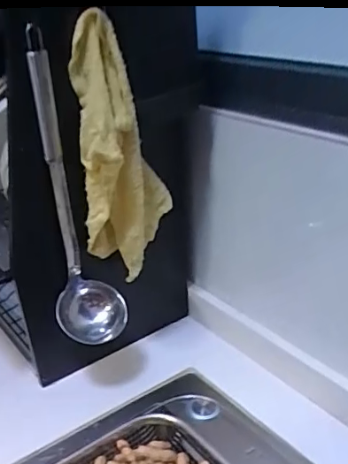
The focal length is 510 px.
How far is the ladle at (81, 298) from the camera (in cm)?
58.0
